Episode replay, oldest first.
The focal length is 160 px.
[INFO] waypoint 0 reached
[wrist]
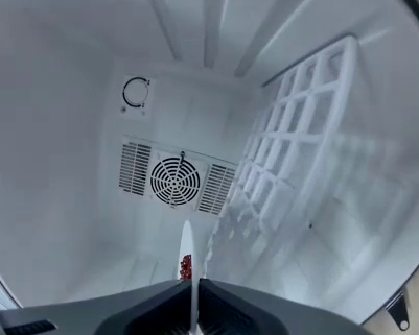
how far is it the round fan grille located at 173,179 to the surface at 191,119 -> about 9.7 cm
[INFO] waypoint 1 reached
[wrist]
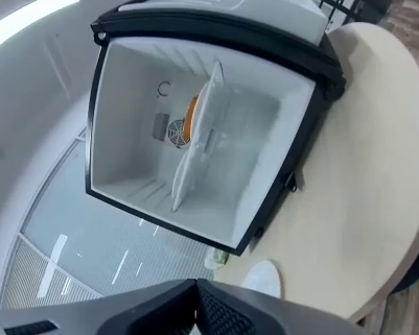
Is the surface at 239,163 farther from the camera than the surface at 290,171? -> yes
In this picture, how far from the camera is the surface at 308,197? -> about 24.2 cm
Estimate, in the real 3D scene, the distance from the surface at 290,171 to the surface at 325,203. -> about 10.2 cm
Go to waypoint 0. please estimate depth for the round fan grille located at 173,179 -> about 24.8 cm
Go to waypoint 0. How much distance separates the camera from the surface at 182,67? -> about 21.4 cm
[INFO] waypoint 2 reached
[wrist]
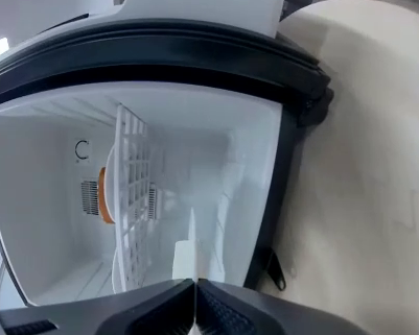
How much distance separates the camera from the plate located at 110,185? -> about 18.3 cm
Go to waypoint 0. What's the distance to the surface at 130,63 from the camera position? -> about 20.8 cm
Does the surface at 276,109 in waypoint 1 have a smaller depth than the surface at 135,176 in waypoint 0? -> no
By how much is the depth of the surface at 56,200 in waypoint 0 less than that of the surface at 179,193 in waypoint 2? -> 21.3 cm
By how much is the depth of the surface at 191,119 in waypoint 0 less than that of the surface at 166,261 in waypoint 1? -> 68.7 cm
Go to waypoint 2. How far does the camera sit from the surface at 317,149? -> about 16.4 cm
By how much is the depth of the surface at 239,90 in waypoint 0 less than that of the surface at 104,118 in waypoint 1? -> 12.2 cm
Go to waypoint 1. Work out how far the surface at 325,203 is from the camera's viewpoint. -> about 19.8 cm
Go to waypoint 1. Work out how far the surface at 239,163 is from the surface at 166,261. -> about 86.5 cm
